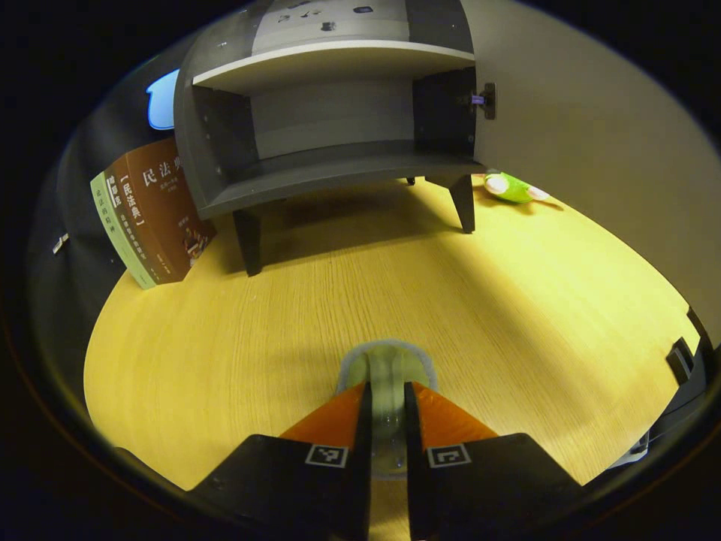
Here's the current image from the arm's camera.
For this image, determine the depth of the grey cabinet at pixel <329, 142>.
Around 444 mm.
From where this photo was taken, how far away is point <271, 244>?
The depth is 392 mm.
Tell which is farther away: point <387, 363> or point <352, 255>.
Farther: point <352, 255>
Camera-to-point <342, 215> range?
Depth: 442 mm.
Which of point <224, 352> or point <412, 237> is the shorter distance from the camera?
Point <224, 352> is closer to the camera.
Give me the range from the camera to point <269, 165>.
357 mm from the camera.
